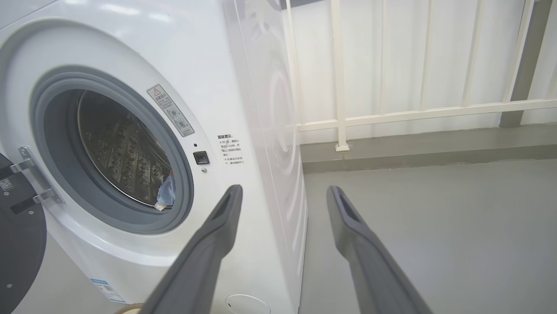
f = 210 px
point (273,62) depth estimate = 16.4 in
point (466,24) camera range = 33.2 in
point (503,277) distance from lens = 18.9 in
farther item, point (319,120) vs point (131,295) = Point (319,120)
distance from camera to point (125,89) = 12.0 in
